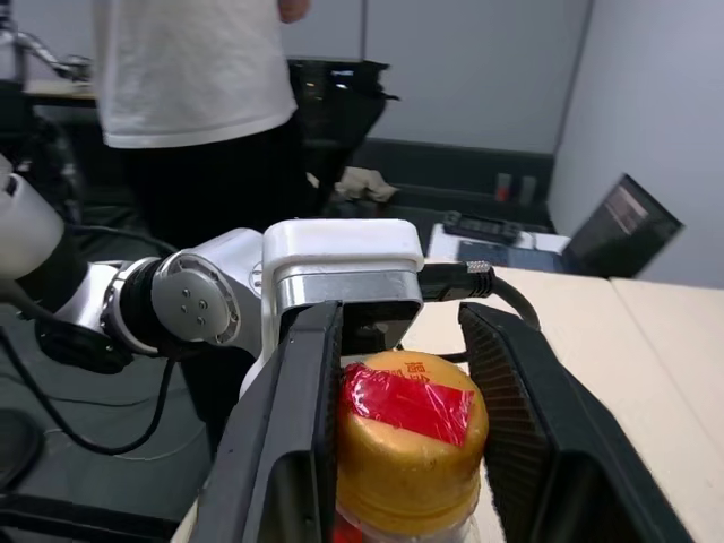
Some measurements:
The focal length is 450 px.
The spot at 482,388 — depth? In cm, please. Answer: 8.3
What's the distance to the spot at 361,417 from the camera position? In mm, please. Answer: 82
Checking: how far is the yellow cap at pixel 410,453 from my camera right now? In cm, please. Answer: 7.8
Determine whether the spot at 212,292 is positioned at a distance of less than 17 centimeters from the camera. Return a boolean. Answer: False
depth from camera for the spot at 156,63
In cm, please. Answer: 66.7
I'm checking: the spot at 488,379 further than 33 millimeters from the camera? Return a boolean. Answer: True
